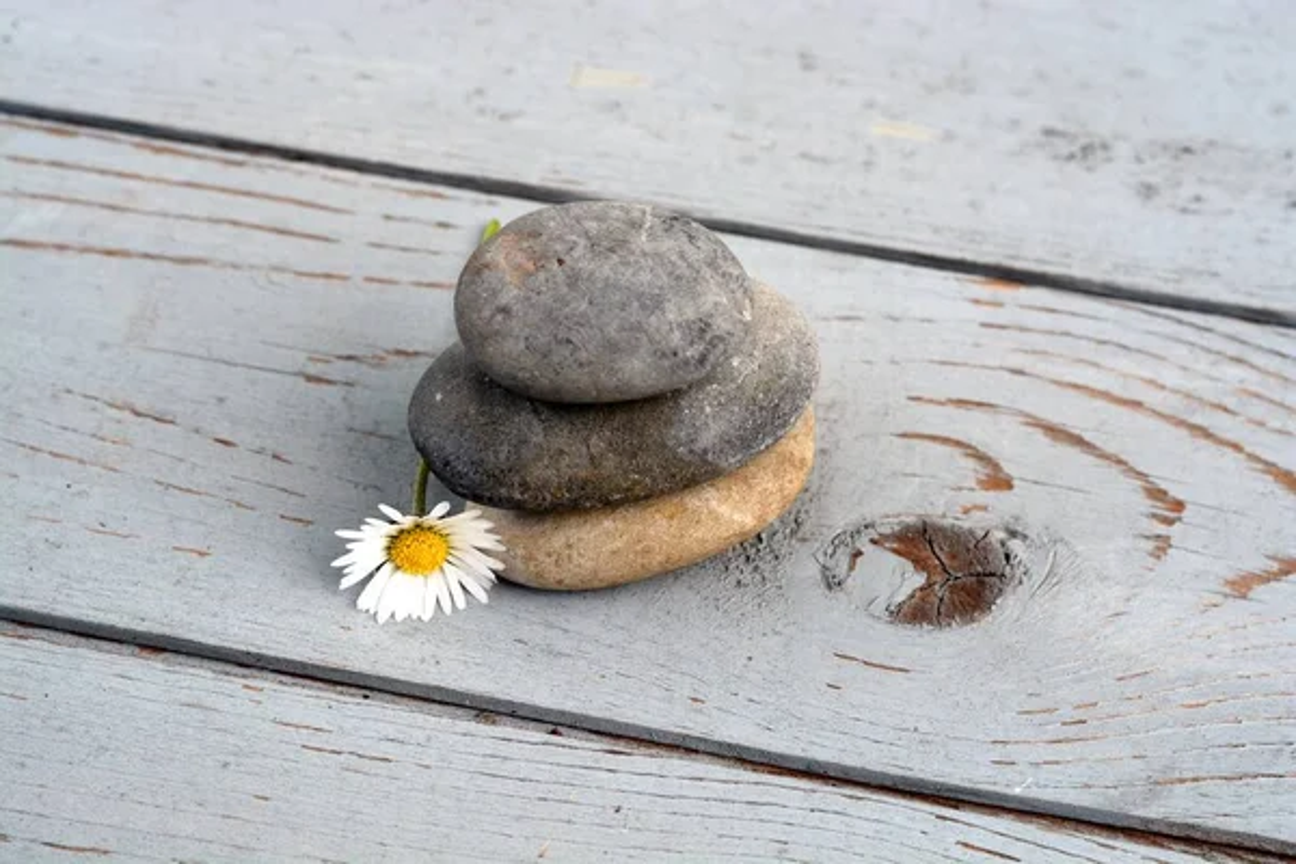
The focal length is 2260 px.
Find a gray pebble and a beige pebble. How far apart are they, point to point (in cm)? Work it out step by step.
Gray pebble: pixel (614, 435), depth ≈ 28.5 cm
Beige pebble: pixel (655, 525), depth ≈ 29.2 cm
Difference across the image ≈ 1.3 cm
Depth difference = 29.2 - 28.5 = 0.7 cm
Total distance = √(difference across the image² + depth difference²) = √(1.3² + 0.7²) = 1.5 cm
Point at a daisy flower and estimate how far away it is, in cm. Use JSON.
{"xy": [420, 562], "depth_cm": 29.6}
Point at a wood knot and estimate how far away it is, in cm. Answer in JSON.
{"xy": [927, 571], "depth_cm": 30.6}
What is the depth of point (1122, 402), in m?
0.325
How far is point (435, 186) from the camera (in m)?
0.352
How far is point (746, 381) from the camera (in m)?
0.288
